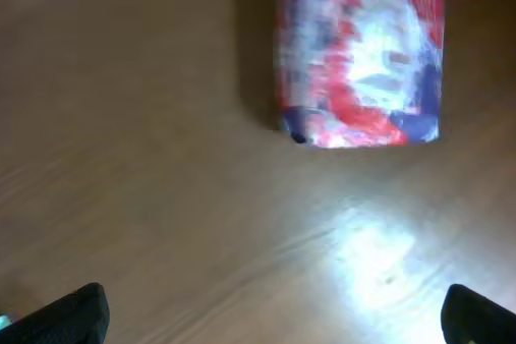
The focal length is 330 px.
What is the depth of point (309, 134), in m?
0.238
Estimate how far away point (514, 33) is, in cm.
34.9
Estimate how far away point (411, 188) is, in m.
0.337
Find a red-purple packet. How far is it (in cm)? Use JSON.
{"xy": [359, 71], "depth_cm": 23.6}
